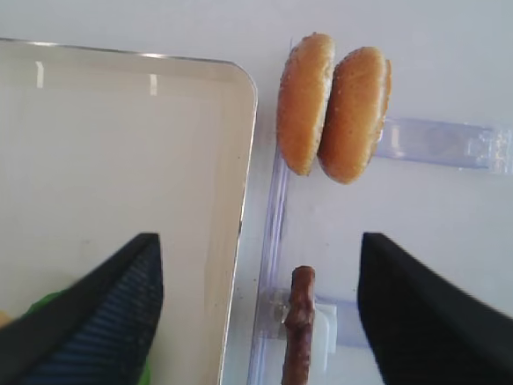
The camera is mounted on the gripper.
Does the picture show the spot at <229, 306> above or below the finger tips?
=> below
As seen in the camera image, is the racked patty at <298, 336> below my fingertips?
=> yes
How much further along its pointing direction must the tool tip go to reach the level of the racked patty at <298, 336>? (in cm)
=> 9.3 cm
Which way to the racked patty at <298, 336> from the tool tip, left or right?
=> right
